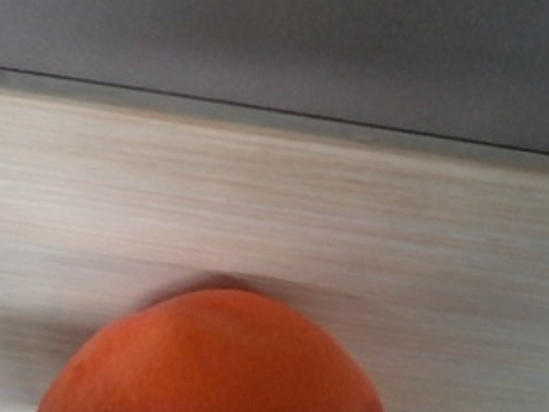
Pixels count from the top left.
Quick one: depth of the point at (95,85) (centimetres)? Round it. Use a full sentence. The distance from the camera to the point at (95,85) is 16 centimetres.
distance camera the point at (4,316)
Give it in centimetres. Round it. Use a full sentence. The point at (4,316) has a depth from the camera of 17 centimetres.
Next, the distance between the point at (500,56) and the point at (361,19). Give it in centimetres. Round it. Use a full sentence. The direct distance between the point at (500,56) and the point at (361,19) works out to 3 centimetres.
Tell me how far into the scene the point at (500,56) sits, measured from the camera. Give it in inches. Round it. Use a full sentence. From the lens, the point at (500,56) is about 6 inches away.
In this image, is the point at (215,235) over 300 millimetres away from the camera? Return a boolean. false
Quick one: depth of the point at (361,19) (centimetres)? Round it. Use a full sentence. The z-distance from the camera to the point at (361,19) is 15 centimetres.
